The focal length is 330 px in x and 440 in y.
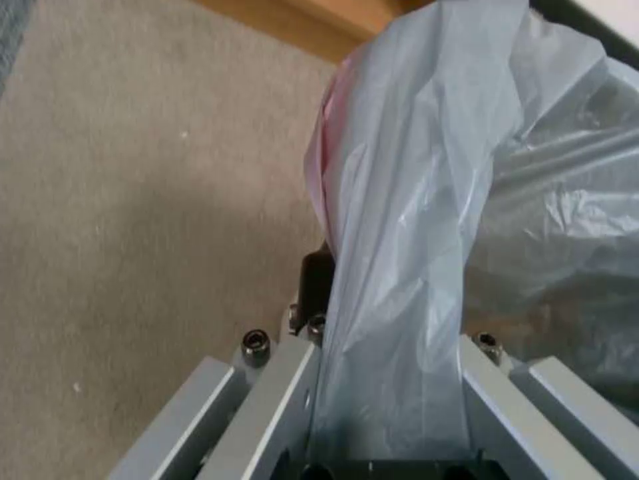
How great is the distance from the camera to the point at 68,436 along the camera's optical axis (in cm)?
24.8

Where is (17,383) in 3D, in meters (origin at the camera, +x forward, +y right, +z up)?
(0.243, -0.227, -0.081)

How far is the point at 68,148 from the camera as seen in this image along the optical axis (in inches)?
11.66

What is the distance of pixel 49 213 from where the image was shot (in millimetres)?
278

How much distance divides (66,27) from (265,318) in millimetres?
295

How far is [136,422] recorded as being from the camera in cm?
26.9

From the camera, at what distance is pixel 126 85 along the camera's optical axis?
0.330 m

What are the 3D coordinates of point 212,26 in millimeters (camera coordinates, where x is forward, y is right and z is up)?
(385, -127, 190)

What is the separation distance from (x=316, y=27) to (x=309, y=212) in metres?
0.174

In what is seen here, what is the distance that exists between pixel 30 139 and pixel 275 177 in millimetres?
224

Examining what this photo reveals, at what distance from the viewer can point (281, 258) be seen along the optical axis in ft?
1.174

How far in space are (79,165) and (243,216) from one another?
0.152 m

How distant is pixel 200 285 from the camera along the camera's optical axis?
316 mm

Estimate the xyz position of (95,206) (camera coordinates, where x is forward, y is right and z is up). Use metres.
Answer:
(0.294, -0.204, 0.023)

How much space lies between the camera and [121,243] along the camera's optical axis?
0.971 ft

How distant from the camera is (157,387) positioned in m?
0.281

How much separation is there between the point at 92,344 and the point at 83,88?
0.185m

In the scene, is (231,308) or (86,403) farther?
(231,308)

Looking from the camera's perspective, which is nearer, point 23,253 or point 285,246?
point 23,253

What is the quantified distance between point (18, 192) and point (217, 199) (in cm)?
16.3
